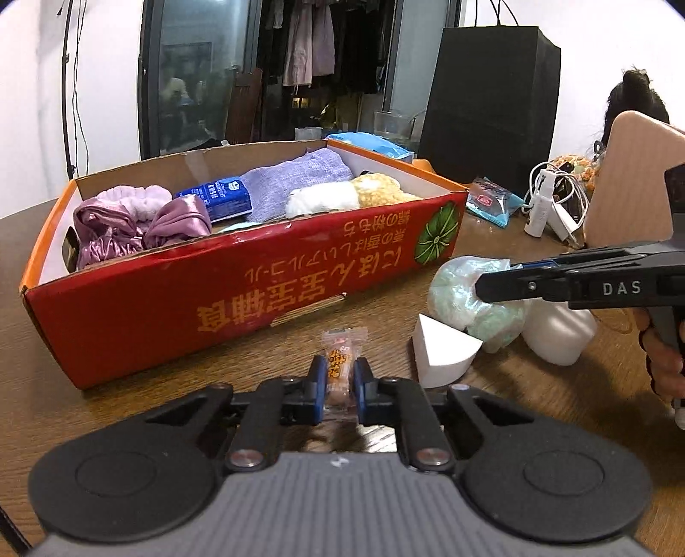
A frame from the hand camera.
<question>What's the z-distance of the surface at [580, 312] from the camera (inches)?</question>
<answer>6.9 in</answer>
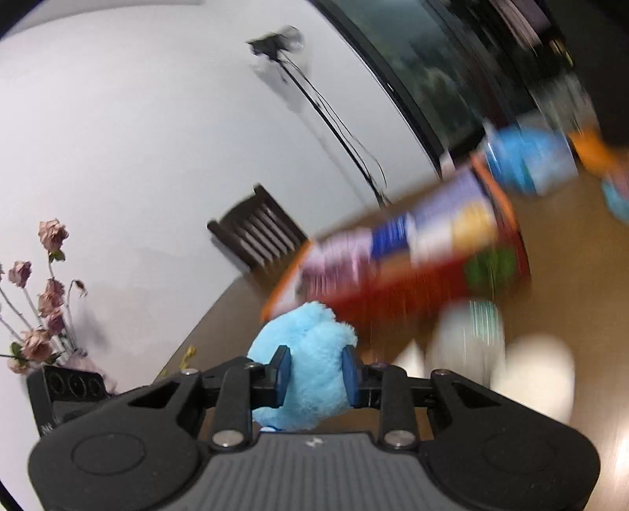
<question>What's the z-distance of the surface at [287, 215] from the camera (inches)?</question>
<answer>51.7 in</answer>
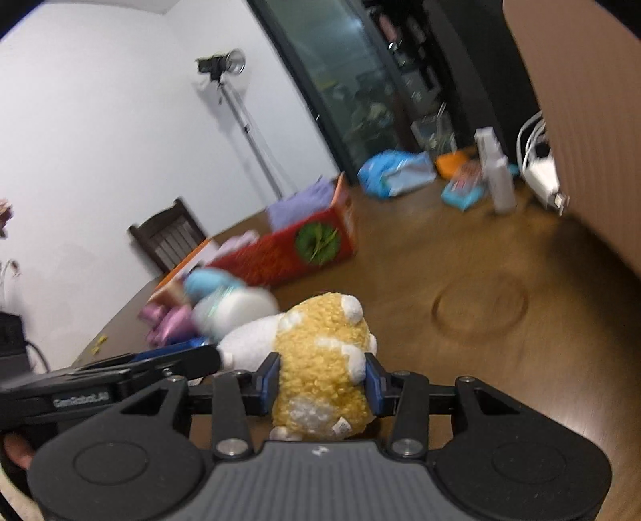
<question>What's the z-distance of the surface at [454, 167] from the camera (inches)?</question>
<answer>18.3 in</answer>
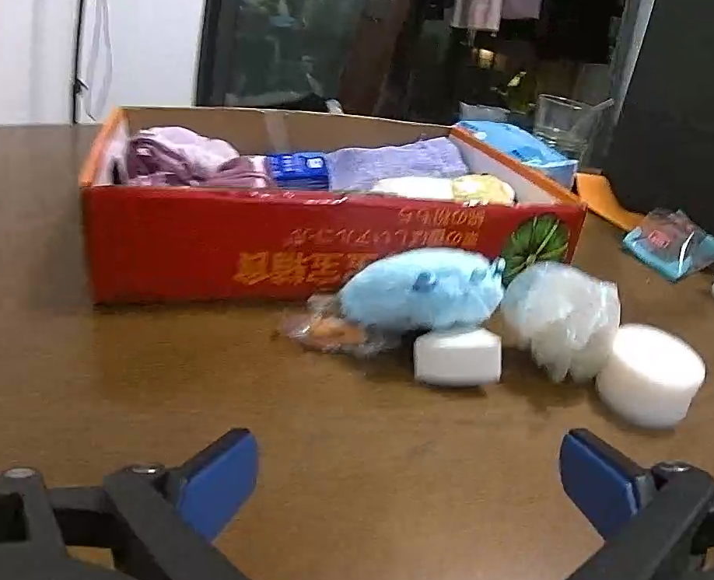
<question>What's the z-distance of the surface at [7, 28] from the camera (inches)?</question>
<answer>52.7 in</answer>
